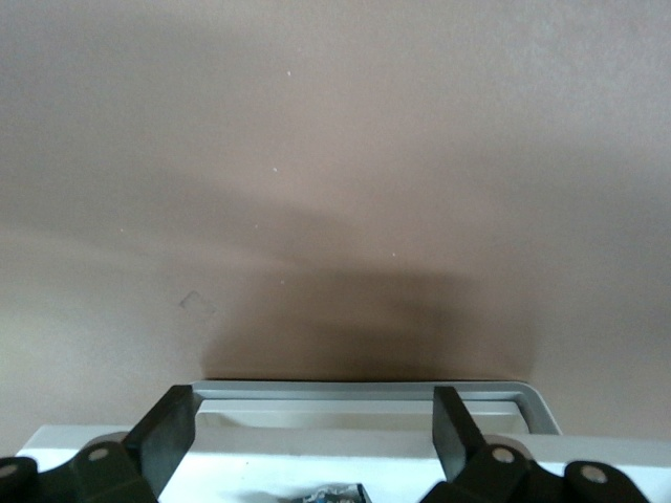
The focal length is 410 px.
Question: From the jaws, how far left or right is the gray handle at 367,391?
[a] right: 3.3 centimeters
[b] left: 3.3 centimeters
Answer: a

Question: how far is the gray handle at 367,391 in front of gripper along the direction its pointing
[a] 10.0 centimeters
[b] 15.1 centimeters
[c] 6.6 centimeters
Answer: b

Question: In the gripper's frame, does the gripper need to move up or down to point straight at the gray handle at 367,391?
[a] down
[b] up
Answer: a

